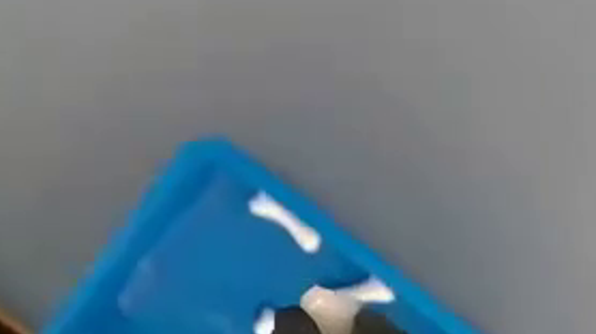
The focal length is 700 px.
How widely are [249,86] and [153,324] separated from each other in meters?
0.085

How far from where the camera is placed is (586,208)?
227mm

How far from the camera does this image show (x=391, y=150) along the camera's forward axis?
0.217 metres

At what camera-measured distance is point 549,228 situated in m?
0.228

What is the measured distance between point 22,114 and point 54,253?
1.83 inches

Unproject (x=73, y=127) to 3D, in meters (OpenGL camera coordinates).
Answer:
(-0.068, 0.012, -0.207)

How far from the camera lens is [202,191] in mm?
213

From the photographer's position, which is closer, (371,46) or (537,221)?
(371,46)

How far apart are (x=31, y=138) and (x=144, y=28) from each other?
49 millimetres

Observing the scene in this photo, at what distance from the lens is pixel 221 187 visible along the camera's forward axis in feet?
0.700

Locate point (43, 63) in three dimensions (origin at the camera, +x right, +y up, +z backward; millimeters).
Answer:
(-75, 30, -201)

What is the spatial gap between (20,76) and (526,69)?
0.488ft

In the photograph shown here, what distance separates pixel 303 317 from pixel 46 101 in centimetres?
13.6

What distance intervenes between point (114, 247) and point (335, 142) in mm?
78

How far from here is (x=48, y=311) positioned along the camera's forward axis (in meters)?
0.224

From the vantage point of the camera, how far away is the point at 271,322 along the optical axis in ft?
0.745

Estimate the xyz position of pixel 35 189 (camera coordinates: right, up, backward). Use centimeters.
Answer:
(-8.3, -0.7, -21.2)

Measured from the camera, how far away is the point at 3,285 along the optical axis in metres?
0.221

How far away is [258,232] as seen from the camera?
0.218m
